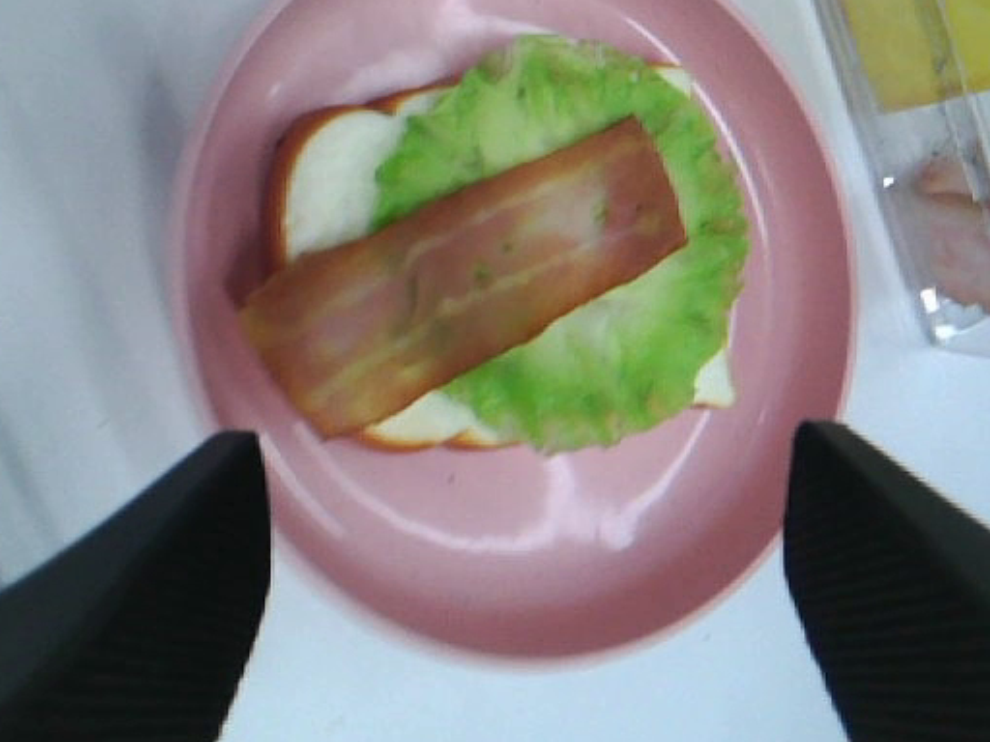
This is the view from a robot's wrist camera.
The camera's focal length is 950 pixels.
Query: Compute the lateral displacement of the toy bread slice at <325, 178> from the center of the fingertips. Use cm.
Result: It's 4.8 cm to the left.
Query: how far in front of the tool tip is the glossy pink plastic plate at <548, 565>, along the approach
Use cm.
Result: 12.6 cm.
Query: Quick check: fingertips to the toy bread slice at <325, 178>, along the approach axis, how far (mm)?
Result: Approximately 130 mm.
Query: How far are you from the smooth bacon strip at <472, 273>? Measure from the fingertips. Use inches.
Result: My estimate: 4.9 in.
